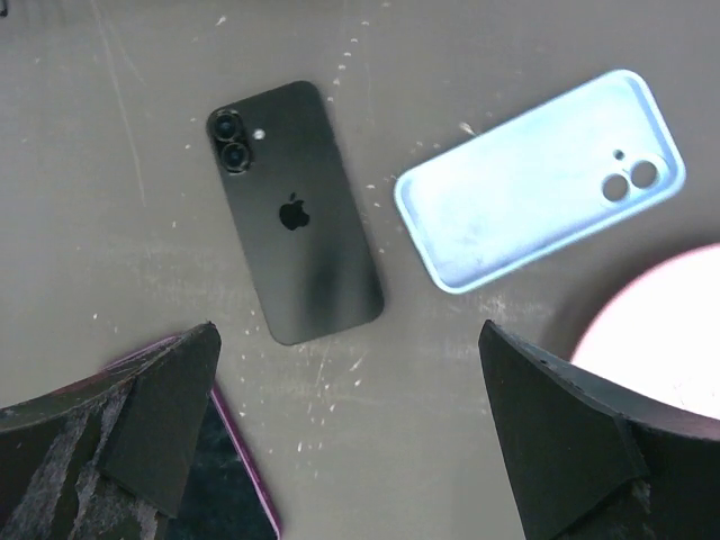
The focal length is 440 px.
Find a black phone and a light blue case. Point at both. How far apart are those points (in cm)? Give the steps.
Black phone: pixel (298, 225), depth ≈ 26.0 cm
Light blue case: pixel (519, 191), depth ≈ 25.6 cm
Gap in the image plane ≈ 13.0 cm
Depth gap = 26.0 - 25.6 = 0.4 cm
Distance = √(gap in the image plane² + depth gap²) = √(13.0² + 0.4²) = 13.0 cm
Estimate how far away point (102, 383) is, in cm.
9.3
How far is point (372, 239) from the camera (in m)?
0.264
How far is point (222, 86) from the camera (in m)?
0.264
